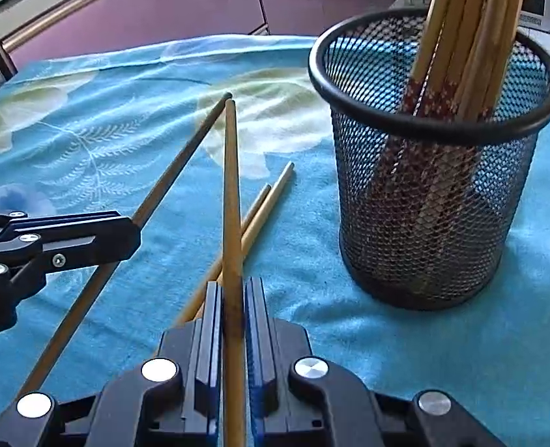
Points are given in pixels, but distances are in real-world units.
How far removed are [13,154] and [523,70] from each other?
391mm

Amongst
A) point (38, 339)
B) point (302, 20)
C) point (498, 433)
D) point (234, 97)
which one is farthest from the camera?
point (302, 20)

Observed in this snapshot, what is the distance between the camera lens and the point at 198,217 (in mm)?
224

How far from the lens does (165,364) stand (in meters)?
0.082

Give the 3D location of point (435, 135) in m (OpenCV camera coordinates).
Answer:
(0.041, -0.021, 0.094)

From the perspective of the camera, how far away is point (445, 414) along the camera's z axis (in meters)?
0.068

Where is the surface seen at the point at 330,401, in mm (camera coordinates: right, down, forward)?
(12, 35, 74)

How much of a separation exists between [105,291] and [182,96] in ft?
0.597

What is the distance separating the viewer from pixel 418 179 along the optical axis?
113mm

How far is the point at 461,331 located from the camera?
0.498 feet

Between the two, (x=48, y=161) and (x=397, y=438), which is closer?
(x=397, y=438)

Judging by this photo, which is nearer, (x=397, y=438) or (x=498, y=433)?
(x=397, y=438)

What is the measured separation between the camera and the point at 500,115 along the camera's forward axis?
133 mm

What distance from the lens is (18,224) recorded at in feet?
0.447

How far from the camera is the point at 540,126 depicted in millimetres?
90

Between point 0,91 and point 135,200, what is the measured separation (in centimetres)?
39.4

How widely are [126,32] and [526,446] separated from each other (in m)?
0.892

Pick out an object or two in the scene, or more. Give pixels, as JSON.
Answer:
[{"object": "paler chopstick", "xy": [231, 201]}, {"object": "mesh holder", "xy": [436, 161]}]
